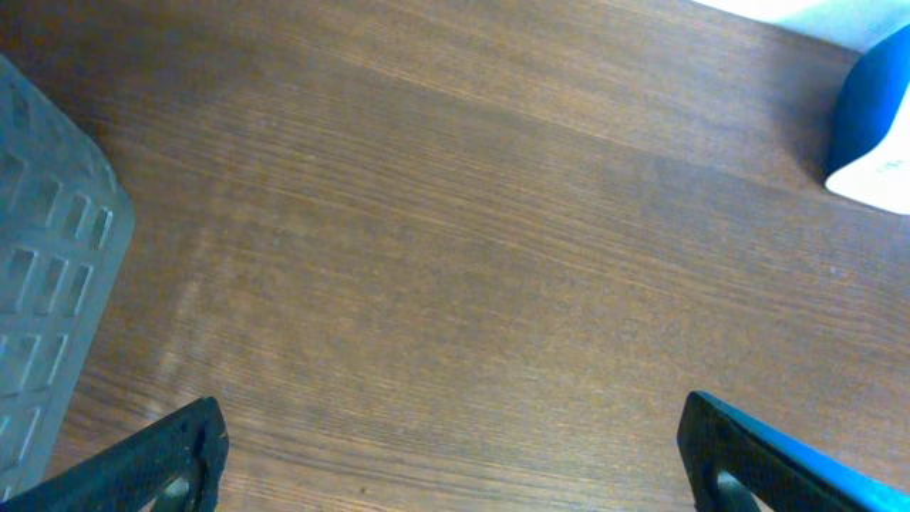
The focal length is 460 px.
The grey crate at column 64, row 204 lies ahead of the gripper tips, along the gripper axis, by 13.1 centimetres.
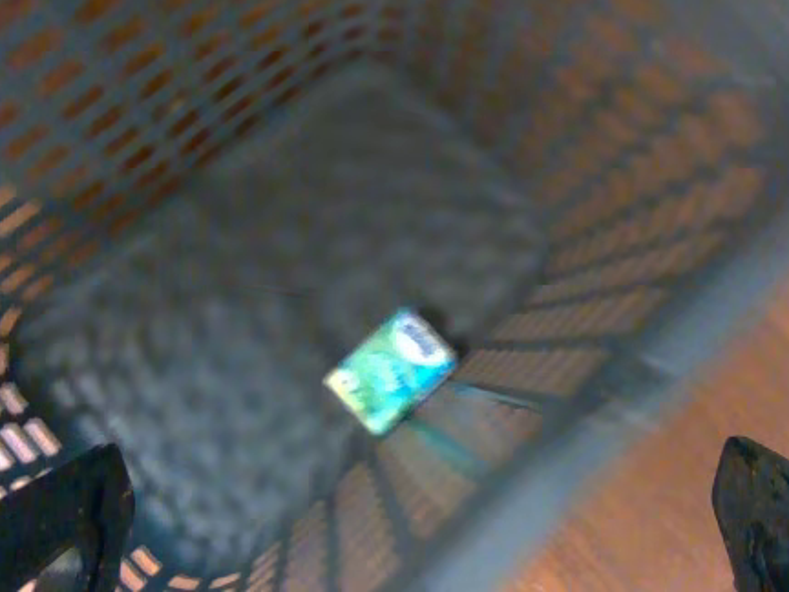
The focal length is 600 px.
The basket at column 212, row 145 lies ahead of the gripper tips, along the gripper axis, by 34.0 centimetres.
